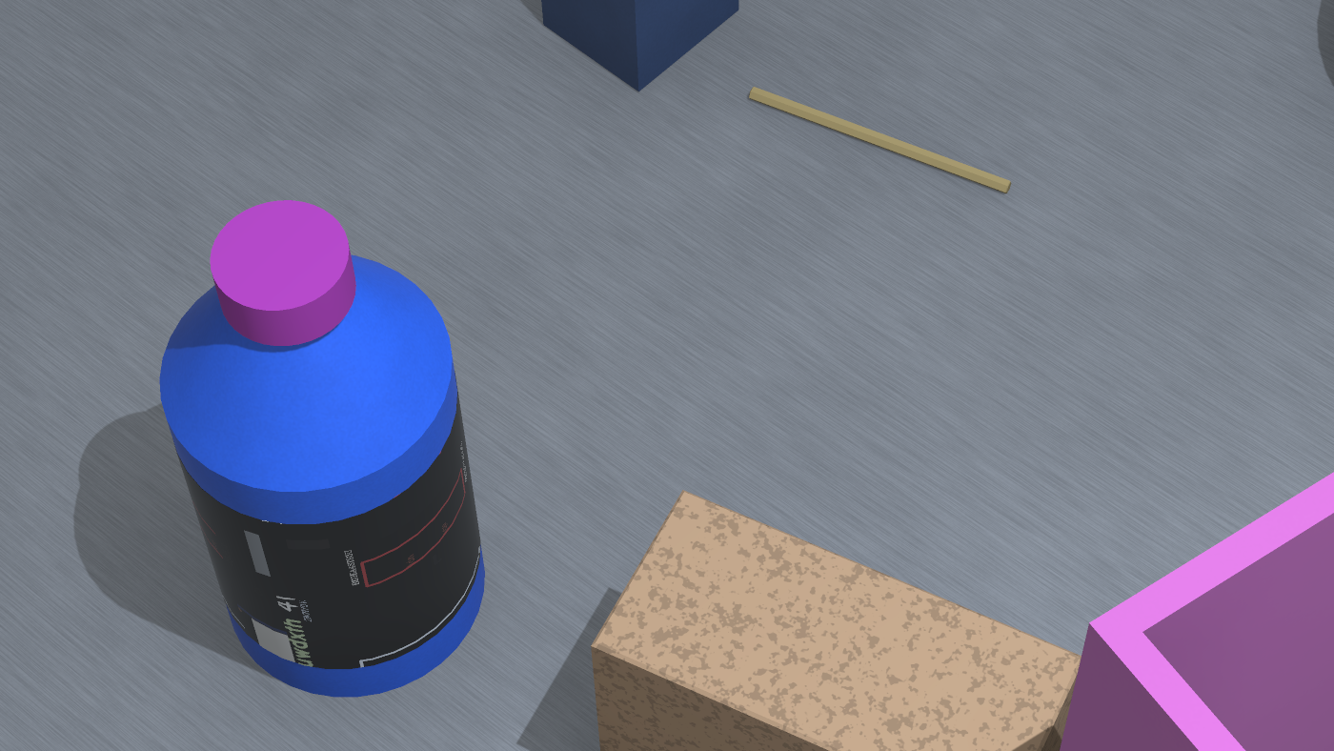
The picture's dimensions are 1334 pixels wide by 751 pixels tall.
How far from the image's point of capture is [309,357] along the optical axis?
22.34 inches

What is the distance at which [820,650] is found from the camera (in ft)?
1.902

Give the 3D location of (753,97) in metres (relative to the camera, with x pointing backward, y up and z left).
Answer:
(-0.765, 0.082, -0.025)

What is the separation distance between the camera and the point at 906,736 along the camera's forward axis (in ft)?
1.861

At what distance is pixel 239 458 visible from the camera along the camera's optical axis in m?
0.577

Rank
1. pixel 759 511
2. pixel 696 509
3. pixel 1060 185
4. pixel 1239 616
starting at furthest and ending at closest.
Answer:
pixel 1060 185 > pixel 759 511 > pixel 696 509 > pixel 1239 616

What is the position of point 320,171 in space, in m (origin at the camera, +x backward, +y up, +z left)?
(-0.755, 0.059, 0.101)

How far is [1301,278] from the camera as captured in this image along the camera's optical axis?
2.382ft

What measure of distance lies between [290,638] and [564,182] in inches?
7.00

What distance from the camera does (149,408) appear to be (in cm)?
70.9

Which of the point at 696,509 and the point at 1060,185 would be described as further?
the point at 1060,185

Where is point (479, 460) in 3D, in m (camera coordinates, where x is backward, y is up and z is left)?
(-0.697, -0.023, 0.050)

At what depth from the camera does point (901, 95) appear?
2.517 feet

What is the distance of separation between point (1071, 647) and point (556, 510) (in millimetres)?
139

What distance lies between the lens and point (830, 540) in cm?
68.0

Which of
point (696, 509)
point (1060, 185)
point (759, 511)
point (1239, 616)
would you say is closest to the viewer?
point (1239, 616)

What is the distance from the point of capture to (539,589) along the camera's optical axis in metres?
0.674

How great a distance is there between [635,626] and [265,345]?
0.340ft

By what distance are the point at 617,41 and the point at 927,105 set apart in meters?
0.093

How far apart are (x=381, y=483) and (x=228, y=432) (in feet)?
0.118

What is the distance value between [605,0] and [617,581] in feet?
0.583

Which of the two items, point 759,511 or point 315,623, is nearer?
point 315,623
